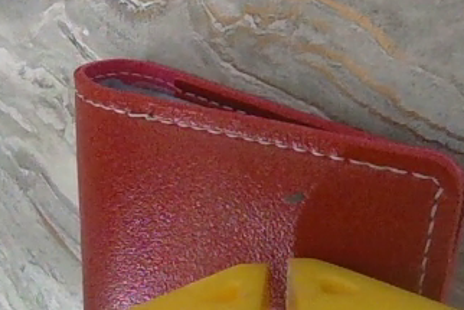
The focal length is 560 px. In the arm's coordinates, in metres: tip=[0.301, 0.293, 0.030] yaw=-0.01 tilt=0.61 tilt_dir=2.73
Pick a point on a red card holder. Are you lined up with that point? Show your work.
Red card holder: at (206, 178)
Spot straight below the gripper: (322, 247)
Offset right in the image ≈ -0.012 m
Offset up in the image ≈ 0.018 m
Image right, in the arm's axes = (cos(yaw), sin(yaw)) = (cos(-0.01), sin(-0.01)) = (1.000, -0.010)
Image up, in the arm's axes = (-sin(yaw), cos(yaw)) = (0.010, 1.000)
Move = offset right × image right + offset up × image up = -0.012 × (1.000, -0.010) + 0.018 × (0.010, 1.000) = (-0.012, 0.018) m
Target = tip + move = (0.301, 0.293) + (-0.012, 0.018) = (0.289, 0.311) m
Length of the move = √((-0.012)² + 0.018²) = 0.022 m
Lined up (within 0.02 m)? 0.022 ≥ 0.02, so no
